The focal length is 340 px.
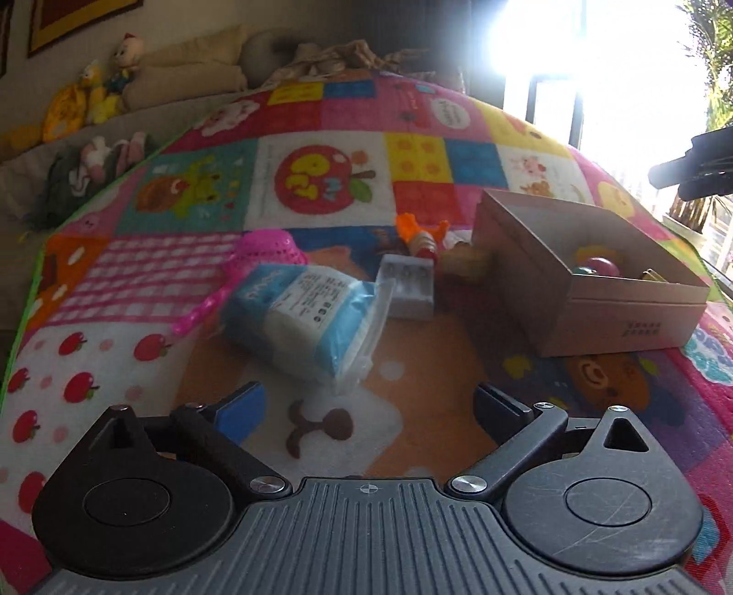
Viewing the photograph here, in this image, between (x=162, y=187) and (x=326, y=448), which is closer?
(x=326, y=448)

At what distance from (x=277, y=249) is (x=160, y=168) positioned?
343 mm

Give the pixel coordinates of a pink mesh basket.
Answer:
(268,247)

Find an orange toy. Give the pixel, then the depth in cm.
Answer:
(419,234), 33.8 cm

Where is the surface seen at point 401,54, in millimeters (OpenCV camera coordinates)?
(93, -683, 760)

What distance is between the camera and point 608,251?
0.363 metres

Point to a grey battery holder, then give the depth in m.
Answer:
(408, 286), 0.282 m

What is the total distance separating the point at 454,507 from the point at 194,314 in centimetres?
24.8

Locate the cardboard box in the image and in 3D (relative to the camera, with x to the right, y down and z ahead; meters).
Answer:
(619, 316), at (0.186, 0.010, 0.204)

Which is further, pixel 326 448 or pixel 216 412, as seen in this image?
pixel 326 448

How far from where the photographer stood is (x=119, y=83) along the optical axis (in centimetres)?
85.3

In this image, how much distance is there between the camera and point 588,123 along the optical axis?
2.099 metres

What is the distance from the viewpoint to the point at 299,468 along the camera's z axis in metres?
0.154

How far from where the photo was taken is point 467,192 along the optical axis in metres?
0.487

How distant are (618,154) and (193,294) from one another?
2.858m

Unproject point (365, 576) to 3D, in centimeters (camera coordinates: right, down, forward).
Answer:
(0.0, 4.0, 3.9)

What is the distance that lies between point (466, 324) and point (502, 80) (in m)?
1.057

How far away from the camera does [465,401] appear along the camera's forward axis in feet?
0.636

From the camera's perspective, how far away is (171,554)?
0.123 ft

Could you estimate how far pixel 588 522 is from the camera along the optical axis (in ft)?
0.141

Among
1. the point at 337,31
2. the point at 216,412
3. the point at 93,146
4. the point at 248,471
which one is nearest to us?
the point at 248,471
